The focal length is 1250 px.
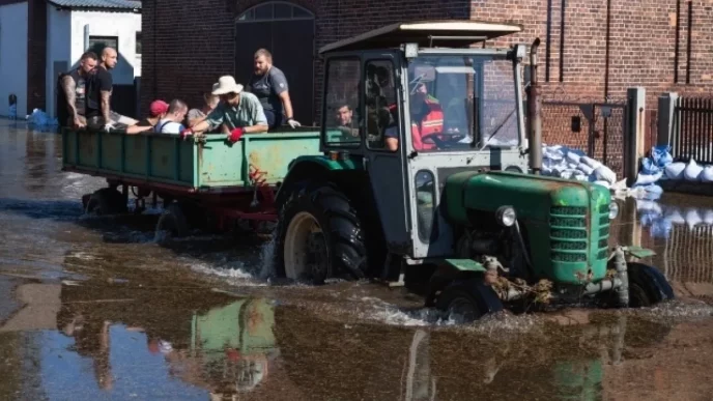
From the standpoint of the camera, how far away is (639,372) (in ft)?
23.7

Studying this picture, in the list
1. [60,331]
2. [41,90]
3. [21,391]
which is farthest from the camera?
[41,90]

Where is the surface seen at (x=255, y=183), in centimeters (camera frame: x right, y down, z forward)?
(-98, -16, 1209)

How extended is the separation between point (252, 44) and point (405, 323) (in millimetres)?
15922

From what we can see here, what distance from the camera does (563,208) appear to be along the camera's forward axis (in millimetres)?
8180

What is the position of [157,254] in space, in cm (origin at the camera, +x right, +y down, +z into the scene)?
(-189, 51, 1177)

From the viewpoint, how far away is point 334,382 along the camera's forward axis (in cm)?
697

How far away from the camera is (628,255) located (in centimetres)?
895

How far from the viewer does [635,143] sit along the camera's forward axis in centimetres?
1905

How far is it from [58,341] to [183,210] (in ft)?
16.4

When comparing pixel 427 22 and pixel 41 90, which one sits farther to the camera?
pixel 41 90

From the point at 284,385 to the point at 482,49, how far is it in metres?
3.55

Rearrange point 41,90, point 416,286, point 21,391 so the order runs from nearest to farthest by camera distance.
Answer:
point 21,391, point 416,286, point 41,90

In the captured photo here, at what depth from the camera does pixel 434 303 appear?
339 inches

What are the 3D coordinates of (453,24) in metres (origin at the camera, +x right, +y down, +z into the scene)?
(0.73, -1.32, 9.34)

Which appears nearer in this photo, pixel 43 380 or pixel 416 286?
pixel 43 380

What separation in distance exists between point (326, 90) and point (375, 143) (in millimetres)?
866

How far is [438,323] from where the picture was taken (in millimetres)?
8336

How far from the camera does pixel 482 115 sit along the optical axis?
30.7ft

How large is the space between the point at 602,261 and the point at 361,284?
1.96 meters

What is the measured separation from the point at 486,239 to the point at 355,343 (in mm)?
1378

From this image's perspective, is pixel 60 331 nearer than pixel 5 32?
Yes

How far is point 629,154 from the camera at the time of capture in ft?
62.4
